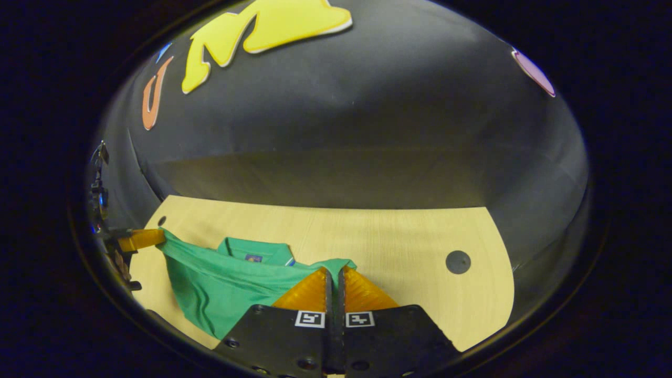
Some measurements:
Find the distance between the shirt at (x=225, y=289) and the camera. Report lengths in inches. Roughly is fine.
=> The depth is 8in.
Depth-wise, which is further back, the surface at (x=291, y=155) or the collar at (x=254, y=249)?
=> The collar at (x=254, y=249), it's more distant.
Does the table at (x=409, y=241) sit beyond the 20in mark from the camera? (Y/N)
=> N
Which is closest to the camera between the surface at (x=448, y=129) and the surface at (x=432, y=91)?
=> The surface at (x=432, y=91) is in front.
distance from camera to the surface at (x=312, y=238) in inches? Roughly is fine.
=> It's about 12in away.
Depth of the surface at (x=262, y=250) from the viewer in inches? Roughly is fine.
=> The camera is 11in from the surface at (x=262, y=250).
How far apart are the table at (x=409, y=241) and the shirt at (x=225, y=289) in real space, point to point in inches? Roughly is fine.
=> Straight line: 14in.
